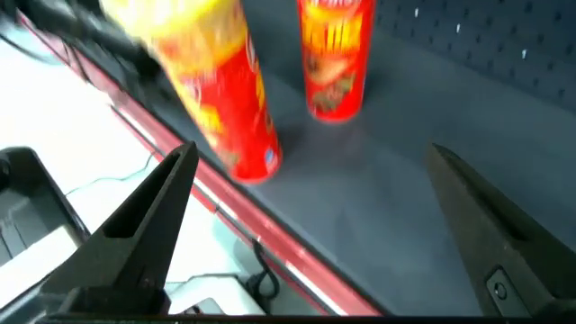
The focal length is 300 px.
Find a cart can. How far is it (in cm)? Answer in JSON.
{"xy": [337, 21], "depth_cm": 22.1}
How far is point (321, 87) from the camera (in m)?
0.288
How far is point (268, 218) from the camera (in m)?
0.292
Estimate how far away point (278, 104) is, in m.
0.355
